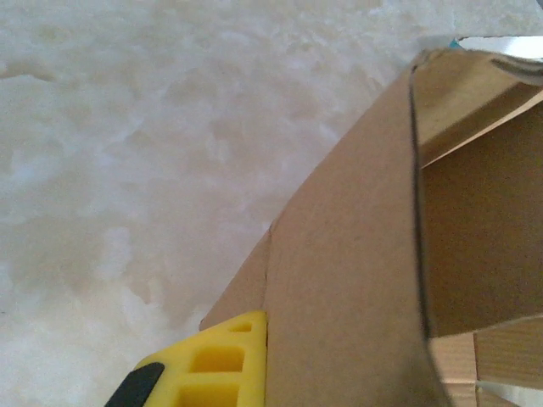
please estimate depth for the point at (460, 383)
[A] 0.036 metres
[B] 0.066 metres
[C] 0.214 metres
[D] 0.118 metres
C
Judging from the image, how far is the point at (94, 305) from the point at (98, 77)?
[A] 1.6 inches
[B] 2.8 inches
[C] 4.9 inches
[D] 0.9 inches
C
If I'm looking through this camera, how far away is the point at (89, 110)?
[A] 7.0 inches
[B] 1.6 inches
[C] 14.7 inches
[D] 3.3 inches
A
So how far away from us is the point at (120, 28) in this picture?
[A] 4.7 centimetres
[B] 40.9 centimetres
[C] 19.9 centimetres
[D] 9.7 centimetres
C
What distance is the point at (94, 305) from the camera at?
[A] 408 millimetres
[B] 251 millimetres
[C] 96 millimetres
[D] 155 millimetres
D
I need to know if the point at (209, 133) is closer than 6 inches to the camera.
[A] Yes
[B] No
B
